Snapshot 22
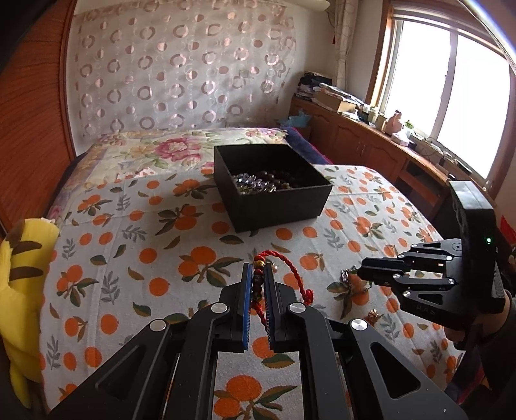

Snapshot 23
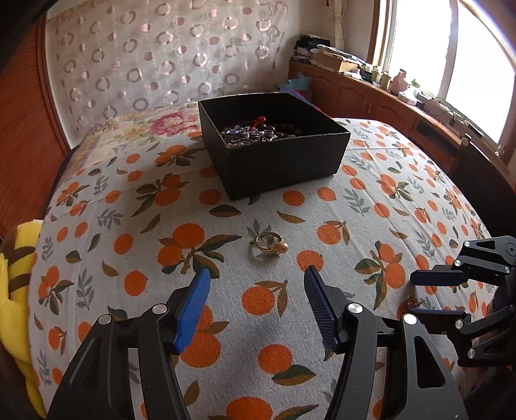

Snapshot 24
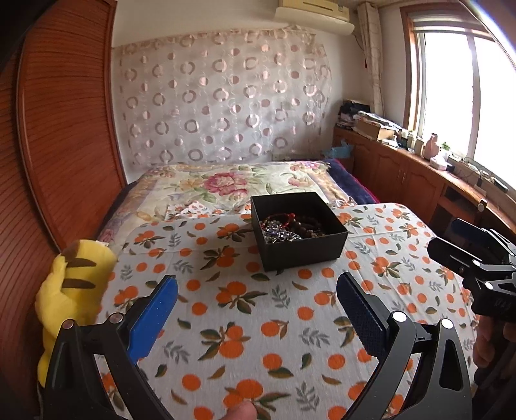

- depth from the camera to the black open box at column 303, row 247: 26.5 centimeters
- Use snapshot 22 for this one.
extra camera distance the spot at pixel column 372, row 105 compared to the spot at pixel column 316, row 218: 122.8 centimeters
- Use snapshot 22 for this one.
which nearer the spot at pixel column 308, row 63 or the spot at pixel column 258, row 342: the spot at pixel column 258, row 342
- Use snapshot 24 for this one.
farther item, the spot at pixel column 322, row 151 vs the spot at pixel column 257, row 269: the spot at pixel column 322, row 151
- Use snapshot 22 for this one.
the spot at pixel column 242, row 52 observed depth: 142.9 centimeters
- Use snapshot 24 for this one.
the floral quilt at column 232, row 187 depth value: 111.6 centimeters
